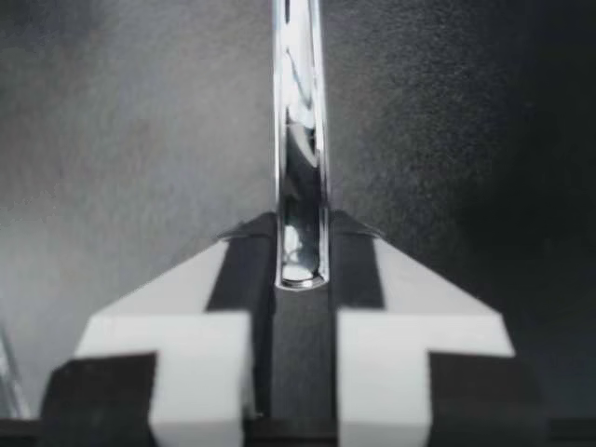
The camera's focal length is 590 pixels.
The spot at pixel (574,129) lies at roughly 20.5 cm from the camera.
The spot at pixel (467,264) lies at roughly 22.4 cm from the camera.
The spot at pixel (27,288) lies at roughly 29.9 cm from the camera.
The spot at pixel (73,126) lies at roughly 27.5 cm from the camera.
